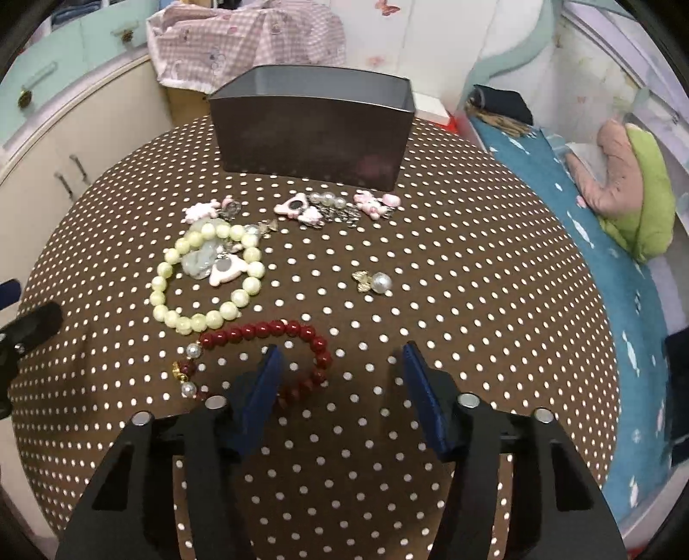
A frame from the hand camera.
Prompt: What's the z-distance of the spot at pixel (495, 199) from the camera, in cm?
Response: 20.8 cm

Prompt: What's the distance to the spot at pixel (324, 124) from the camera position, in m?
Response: 0.151 m

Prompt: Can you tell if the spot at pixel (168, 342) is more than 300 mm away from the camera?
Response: no

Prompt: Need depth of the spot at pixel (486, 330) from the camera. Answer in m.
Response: 0.143 m

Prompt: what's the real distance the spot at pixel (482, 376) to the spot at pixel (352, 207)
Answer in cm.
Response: 13.6 cm

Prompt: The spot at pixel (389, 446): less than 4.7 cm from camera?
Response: no

